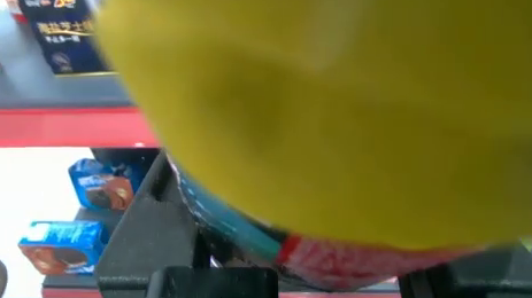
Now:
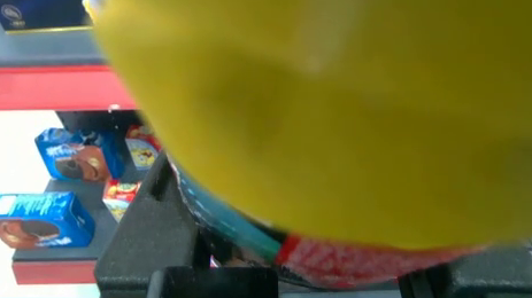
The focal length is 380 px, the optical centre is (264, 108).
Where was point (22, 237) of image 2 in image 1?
[52, 264]
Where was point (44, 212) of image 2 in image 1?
[75, 240]
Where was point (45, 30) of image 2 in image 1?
[89, 74]
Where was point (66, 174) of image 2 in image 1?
[95, 204]
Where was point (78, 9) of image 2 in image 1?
hidden
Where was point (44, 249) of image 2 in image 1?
[72, 276]
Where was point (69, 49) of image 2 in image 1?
[110, 92]
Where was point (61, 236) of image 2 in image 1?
[89, 264]
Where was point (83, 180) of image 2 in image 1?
[111, 209]
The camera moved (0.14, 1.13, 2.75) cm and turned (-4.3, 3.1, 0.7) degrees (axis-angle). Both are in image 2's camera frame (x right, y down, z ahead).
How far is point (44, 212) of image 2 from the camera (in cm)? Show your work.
Same point in image 1: (75, 240)
Lens distortion: small
Corrected for the turn = (75, 240) rotated by (4.3, -3.1, -0.7) degrees = (55, 214)
Parallax in x = 55 − 44 = 11 px
Pixels from centre = 55 − 264 = -209 px
Depth = (focal length × move right − pixels from centre × move ahead) / parallax = (380 × 0.14 − (-209) × 2.75) / 11 = (53.2 − (-574.75)) / 11 = 627.95 / 11 = 57.1 cm
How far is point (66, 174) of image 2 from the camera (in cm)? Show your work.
Same point in image 1: (95, 204)
Lens distortion: small
Corrected for the turn = (95, 204) rotated by (4.3, -3.1, -0.7) degrees = (74, 178)
Parallax in x = 74 − 66 = 8 px, too small to triangulate
Depth by eye ≈ 63.6 cm
